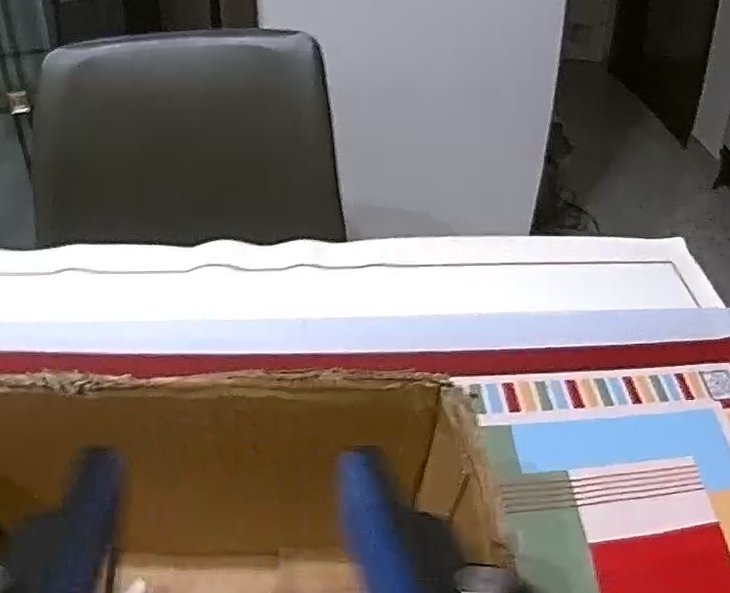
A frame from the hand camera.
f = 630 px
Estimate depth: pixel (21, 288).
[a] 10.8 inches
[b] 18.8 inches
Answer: [b] 18.8 inches
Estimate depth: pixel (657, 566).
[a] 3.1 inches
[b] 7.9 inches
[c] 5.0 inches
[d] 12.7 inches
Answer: [d] 12.7 inches
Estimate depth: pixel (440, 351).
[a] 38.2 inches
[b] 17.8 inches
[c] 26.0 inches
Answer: [b] 17.8 inches
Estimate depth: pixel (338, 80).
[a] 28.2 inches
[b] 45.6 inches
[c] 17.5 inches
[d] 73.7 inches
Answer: [b] 45.6 inches
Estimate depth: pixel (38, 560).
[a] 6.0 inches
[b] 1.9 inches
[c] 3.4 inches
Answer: [c] 3.4 inches
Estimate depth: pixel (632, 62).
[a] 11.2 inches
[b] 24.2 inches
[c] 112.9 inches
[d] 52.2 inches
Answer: [c] 112.9 inches
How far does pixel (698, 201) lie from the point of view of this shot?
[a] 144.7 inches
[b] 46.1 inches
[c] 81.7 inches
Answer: [c] 81.7 inches
